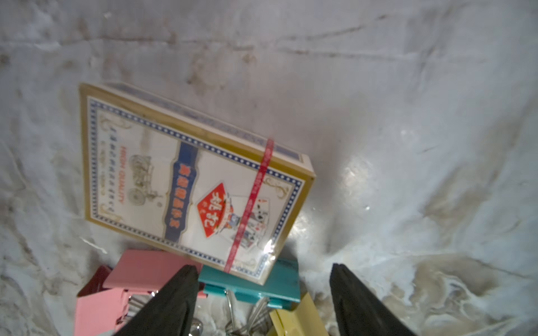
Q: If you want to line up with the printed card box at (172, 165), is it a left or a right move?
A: left
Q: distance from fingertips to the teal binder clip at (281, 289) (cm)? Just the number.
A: 1
